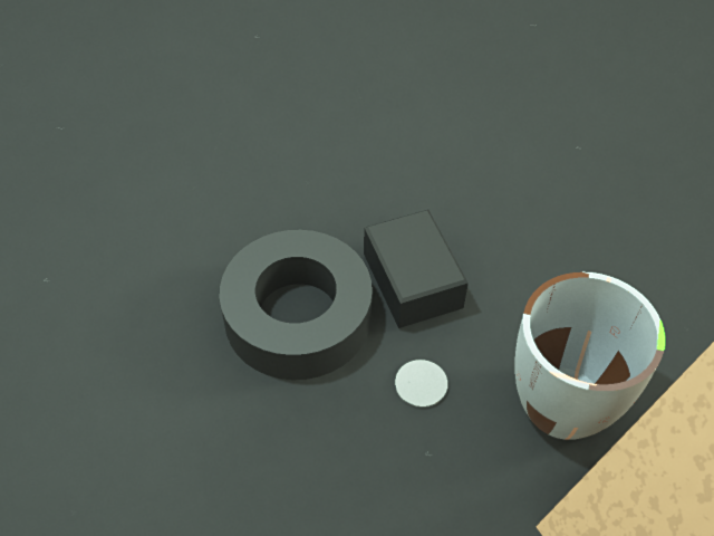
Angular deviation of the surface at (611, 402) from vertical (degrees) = 1
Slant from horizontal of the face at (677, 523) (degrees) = 59
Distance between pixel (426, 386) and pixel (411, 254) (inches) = 2
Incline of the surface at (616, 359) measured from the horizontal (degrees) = 79
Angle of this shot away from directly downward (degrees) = 36
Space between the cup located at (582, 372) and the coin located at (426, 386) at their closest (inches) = 1
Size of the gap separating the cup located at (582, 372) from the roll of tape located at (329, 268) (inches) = 2
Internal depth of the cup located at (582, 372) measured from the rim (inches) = 2
